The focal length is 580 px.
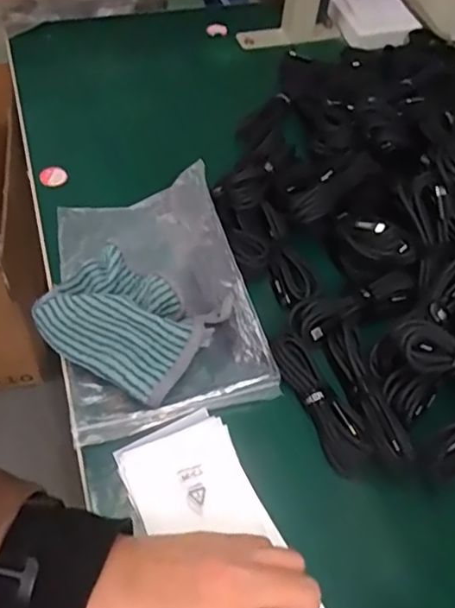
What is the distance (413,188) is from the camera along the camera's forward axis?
0.461 m

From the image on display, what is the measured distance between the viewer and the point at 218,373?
42.4 centimetres

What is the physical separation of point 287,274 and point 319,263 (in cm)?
3.4

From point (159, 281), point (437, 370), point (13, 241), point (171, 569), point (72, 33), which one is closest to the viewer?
point (171, 569)

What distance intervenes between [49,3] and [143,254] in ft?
1.164

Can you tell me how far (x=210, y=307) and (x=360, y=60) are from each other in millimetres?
368

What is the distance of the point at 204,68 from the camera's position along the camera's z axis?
65.2 centimetres

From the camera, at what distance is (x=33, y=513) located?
299mm

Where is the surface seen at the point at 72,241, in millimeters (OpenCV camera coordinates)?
(-131, -53, 485)

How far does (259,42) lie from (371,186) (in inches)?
11.32

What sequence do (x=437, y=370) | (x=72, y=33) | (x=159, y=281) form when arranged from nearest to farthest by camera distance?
(x=437, y=370), (x=159, y=281), (x=72, y=33)

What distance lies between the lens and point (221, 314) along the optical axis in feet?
1.406

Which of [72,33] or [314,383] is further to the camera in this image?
[72,33]

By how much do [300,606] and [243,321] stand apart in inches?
7.48

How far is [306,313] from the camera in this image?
0.445m

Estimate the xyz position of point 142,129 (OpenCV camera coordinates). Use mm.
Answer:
(-96, -196, 647)

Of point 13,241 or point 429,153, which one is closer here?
point 429,153

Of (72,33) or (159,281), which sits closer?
(159,281)

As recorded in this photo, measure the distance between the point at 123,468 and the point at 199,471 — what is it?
50 millimetres

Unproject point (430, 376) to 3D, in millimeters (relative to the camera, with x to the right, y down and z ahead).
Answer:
(141, 50, 408)

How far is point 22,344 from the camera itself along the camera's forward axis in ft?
3.582

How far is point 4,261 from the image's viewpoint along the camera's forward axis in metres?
0.961

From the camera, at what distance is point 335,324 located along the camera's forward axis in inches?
17.38
